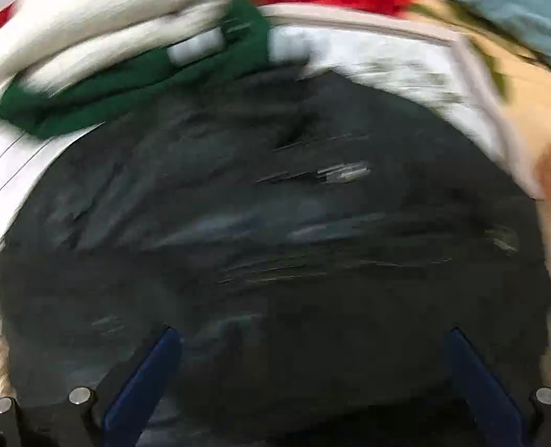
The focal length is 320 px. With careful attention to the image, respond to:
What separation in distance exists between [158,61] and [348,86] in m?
0.17

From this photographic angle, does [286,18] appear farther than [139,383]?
Yes

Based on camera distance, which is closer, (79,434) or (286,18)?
(79,434)

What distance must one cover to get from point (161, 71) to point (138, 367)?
259mm

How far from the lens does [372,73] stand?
0.29 meters

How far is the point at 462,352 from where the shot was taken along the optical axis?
84 millimetres

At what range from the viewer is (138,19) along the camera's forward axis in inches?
8.73

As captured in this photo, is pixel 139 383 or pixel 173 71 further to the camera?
pixel 173 71

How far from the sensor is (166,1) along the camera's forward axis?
21.6 cm

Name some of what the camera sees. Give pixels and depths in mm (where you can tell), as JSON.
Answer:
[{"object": "folded green garment", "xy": [137, 88], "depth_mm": 254}, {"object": "large black jacket", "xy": [268, 234]}]

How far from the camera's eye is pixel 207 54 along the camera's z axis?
0.843 feet

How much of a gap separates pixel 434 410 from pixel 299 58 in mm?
299

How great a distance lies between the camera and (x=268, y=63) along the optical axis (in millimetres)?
262

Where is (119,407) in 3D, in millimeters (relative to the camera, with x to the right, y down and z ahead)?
(-42, 47, 65)

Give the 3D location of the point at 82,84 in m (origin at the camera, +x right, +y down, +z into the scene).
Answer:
(-0.191, -0.134, 0.246)

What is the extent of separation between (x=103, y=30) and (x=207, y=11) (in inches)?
3.90

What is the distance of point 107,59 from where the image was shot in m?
0.24

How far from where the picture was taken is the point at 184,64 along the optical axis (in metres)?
0.26
